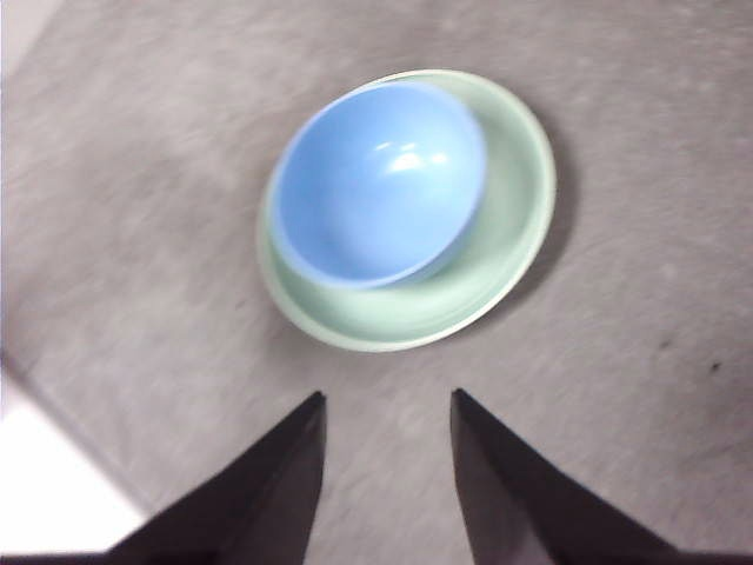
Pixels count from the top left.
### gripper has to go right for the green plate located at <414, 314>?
Yep.

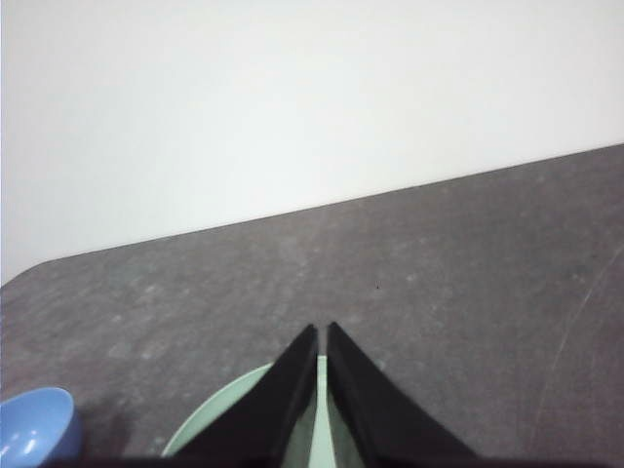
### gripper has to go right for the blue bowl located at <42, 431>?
Nope.

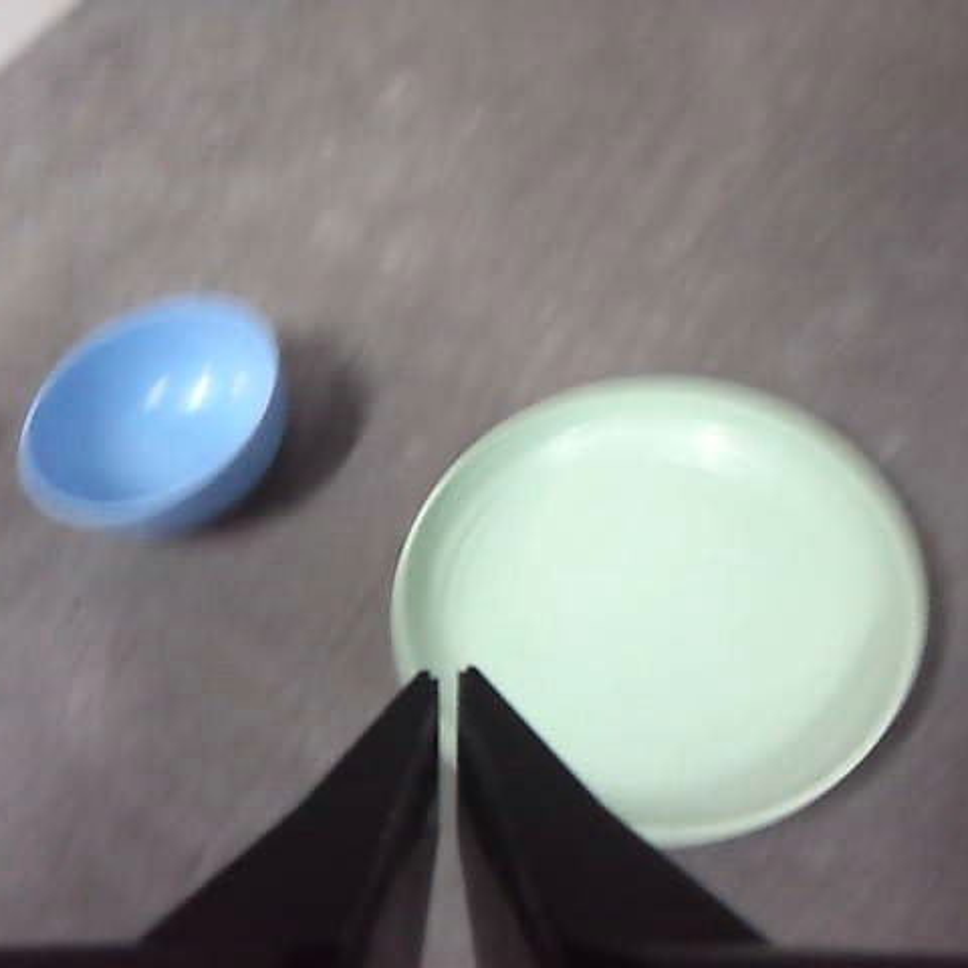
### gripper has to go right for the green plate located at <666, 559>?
Yep.

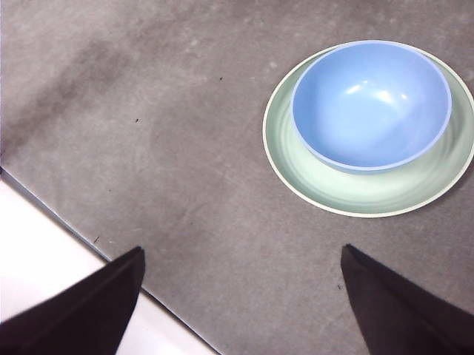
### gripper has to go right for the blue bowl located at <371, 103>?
Yep.

